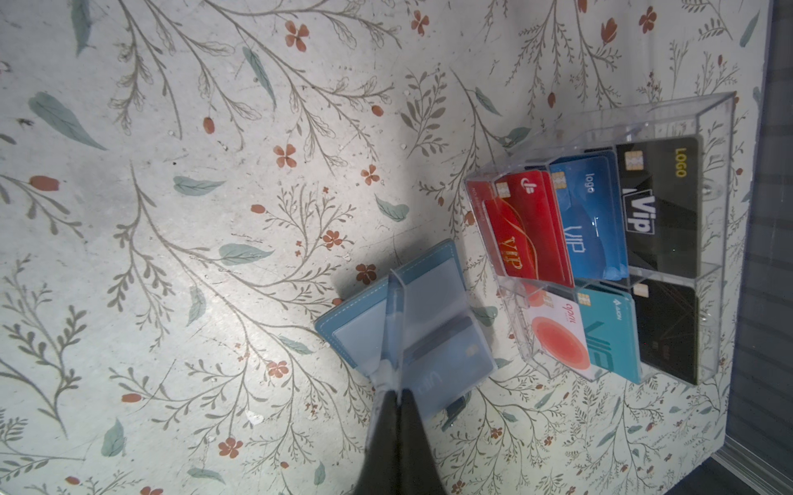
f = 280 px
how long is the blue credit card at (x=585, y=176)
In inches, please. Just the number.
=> 3.4
